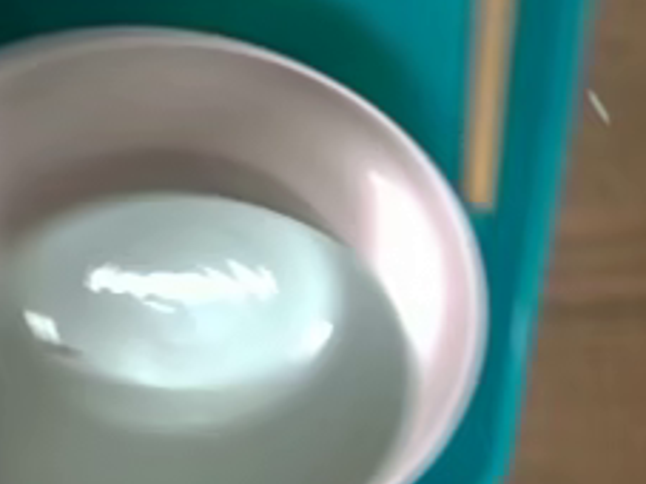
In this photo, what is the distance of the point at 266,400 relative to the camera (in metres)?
0.298

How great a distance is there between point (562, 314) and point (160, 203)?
0.131 m

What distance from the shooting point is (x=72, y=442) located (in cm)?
29.3

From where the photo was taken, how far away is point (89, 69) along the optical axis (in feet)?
0.741

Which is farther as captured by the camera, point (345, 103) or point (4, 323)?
point (4, 323)

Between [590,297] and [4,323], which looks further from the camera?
[590,297]

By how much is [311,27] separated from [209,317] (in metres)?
0.094

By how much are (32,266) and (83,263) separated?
1.5cm

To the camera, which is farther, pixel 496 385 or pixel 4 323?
pixel 496 385

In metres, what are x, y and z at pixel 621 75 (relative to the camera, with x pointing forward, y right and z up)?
(0.261, 0.081, 0.046)

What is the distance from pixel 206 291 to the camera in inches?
10.83

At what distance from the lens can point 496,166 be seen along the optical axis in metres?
0.260

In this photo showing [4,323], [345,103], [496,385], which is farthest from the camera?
[496,385]

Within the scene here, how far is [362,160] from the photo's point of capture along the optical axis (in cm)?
25.1

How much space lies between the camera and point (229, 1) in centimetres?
23.2

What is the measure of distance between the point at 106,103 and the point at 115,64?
1.5cm

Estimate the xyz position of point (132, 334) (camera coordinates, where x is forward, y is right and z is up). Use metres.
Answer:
(0.280, -0.059, -0.028)

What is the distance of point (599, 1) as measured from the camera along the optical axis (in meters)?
0.248

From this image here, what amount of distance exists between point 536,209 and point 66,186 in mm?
129

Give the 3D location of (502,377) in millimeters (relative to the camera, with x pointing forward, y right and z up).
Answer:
(289, 53, -40)

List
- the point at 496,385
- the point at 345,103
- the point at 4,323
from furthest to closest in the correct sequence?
the point at 496,385, the point at 4,323, the point at 345,103

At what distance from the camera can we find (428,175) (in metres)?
0.241

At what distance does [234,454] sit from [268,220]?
8.5 cm
